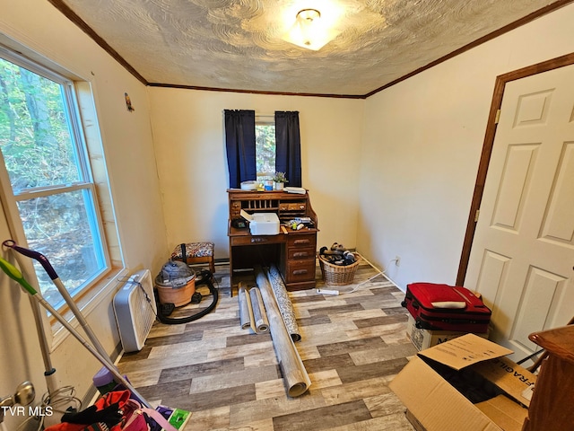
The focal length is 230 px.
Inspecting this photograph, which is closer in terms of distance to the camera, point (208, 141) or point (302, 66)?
point (302, 66)

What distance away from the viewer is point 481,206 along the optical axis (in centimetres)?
177

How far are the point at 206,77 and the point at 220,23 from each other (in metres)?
1.10

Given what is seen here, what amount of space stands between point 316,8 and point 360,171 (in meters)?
2.39

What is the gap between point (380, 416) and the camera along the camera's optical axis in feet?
4.48

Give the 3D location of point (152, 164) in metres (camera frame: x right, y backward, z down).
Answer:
(-1.62, -2.72, -0.61)

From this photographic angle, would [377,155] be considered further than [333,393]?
Yes

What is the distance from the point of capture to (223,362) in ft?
5.63

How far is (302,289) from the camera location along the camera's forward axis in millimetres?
2688

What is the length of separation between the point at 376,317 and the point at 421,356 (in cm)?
88

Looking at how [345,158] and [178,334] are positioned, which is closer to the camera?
[178,334]

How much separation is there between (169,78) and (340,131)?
226 cm

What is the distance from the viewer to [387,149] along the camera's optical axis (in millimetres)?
2867

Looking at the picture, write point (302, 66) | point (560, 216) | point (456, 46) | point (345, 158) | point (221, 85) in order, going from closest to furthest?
point (560, 216)
point (456, 46)
point (302, 66)
point (221, 85)
point (345, 158)

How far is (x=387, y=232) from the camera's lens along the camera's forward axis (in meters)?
2.94

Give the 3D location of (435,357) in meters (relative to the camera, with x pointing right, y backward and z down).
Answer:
(0.86, -1.30, 0.82)

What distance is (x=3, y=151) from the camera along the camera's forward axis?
3.49ft

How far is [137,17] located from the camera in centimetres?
145

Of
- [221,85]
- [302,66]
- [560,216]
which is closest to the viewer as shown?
[560,216]

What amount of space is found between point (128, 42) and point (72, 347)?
84.5 inches

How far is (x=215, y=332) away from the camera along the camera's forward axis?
202 centimetres

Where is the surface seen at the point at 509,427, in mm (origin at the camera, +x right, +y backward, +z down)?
(1088, -1103, 1035)

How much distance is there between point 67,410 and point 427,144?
10.3 ft
